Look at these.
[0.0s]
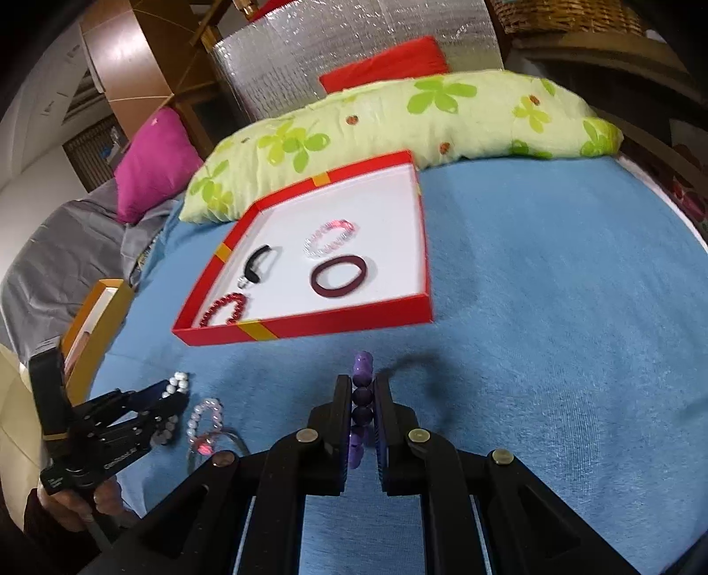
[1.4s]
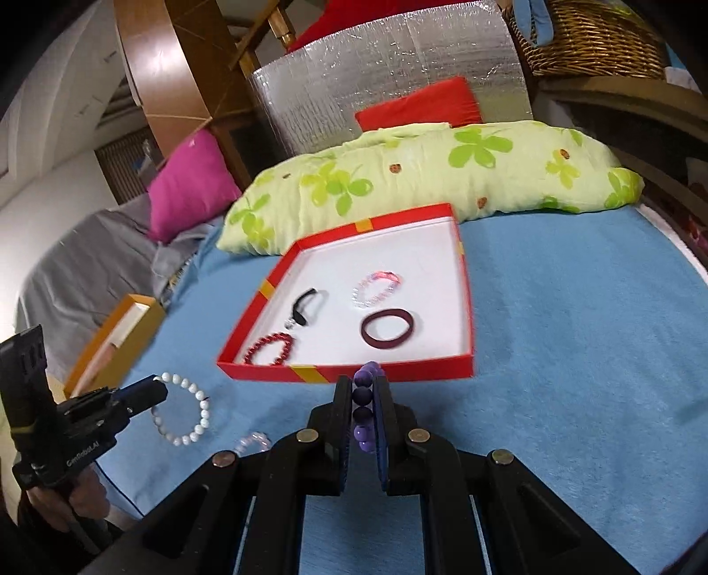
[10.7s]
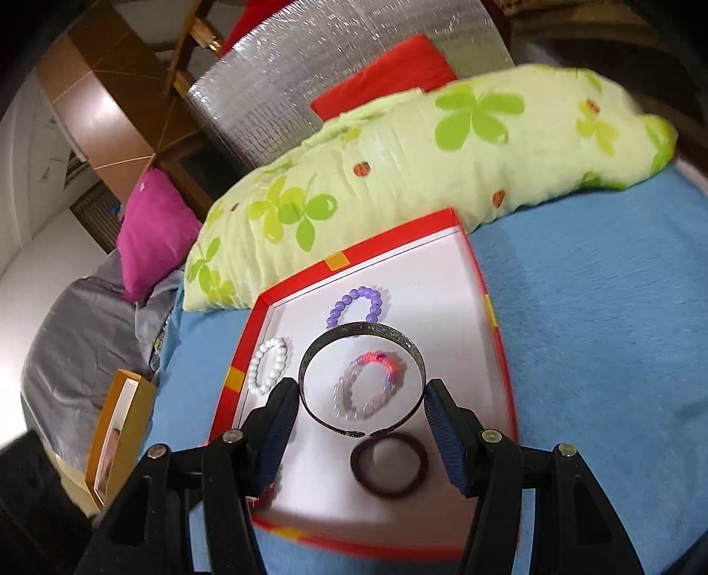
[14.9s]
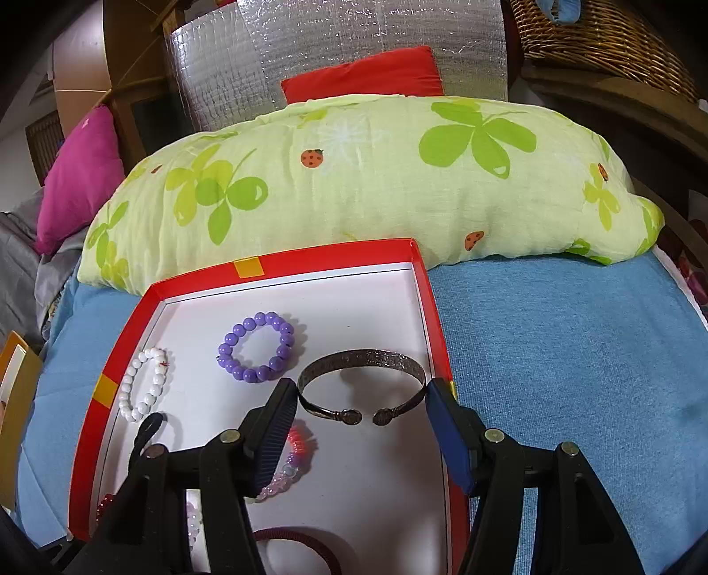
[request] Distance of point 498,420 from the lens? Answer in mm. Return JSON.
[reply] {"estimate_mm": 128}
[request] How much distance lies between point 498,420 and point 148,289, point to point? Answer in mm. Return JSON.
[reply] {"estimate_mm": 324}
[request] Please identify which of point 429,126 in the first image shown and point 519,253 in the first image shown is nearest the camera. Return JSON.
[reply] {"estimate": "point 519,253 in the first image shown"}
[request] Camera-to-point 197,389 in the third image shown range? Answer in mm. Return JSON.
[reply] {"estimate_mm": 367}
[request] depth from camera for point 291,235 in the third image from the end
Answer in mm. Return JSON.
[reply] {"estimate_mm": 470}
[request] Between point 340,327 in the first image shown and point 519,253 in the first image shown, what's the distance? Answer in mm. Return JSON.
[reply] {"estimate_mm": 157}
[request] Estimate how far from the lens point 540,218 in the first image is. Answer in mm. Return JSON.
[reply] {"estimate_mm": 209}
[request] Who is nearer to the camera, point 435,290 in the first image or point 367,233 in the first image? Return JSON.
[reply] {"estimate": "point 435,290 in the first image"}
